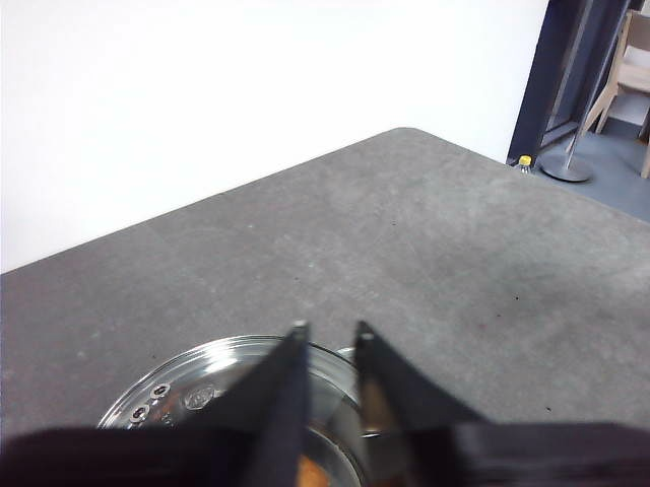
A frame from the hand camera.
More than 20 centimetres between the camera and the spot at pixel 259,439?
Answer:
no
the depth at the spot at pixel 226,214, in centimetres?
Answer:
approximately 83 centimetres
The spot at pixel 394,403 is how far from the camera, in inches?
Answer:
approximately 3 inches
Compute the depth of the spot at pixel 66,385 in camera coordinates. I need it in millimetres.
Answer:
approximately 537 millimetres
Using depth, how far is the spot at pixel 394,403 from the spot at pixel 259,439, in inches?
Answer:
approximately 1 inch
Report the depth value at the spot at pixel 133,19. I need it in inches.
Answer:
approximately 25 inches
